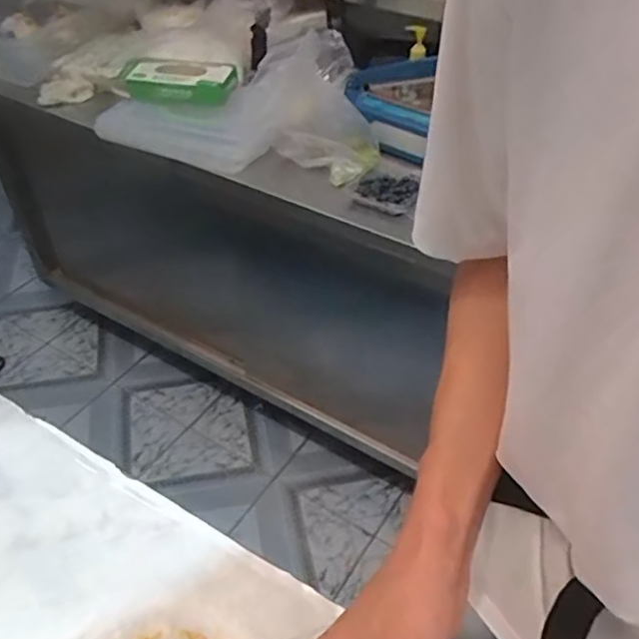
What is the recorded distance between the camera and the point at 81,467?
673 mm

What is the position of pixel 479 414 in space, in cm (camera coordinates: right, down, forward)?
(10.4, 6.4, 40.2)

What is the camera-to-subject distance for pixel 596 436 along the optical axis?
29.5cm

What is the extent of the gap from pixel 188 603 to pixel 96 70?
4.013 feet

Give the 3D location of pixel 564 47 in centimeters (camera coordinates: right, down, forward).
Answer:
(9.6, -10.5, 25.3)

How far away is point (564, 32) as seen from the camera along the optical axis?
9.90 inches

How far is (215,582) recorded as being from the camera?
0.597 meters

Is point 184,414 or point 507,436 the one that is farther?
point 184,414

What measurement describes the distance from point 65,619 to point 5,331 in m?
1.537

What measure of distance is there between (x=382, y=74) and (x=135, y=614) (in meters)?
1.026

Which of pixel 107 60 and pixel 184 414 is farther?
pixel 184 414

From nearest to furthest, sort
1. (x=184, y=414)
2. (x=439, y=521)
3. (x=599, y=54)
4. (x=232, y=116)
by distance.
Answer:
(x=599, y=54) < (x=439, y=521) < (x=232, y=116) < (x=184, y=414)

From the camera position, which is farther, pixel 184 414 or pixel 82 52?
pixel 184 414

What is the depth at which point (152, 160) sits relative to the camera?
4.115 ft

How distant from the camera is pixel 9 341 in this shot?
1.868 meters

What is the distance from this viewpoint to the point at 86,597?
1.908 feet

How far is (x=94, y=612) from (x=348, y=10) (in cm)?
127.6

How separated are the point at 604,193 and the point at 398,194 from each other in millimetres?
870

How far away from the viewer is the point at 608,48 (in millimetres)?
234

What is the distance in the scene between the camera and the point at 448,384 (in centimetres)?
41.7

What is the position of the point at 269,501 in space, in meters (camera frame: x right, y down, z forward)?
(-0.129, 0.465, 1.527)

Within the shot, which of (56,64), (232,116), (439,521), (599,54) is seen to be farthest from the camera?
(56,64)

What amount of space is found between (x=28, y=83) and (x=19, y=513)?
1.106 meters
